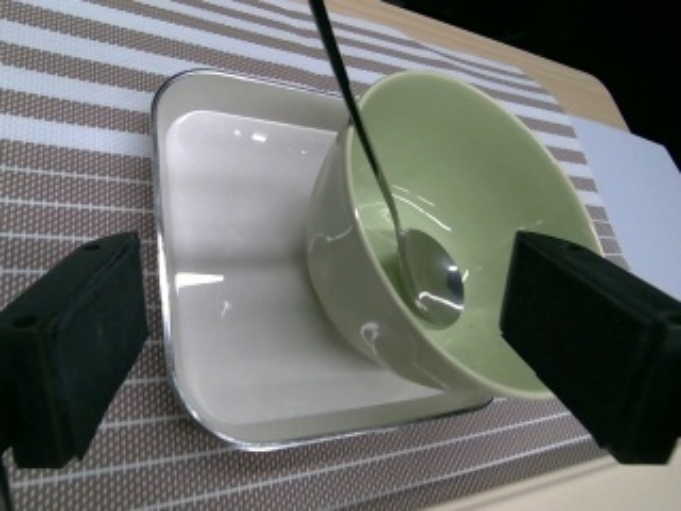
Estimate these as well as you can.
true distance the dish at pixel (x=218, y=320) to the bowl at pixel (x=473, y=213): 5.0 inches
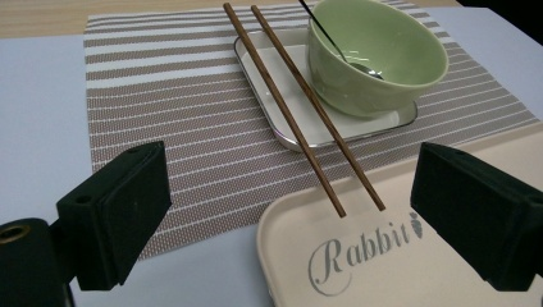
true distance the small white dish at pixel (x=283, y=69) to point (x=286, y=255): 7.3 inches
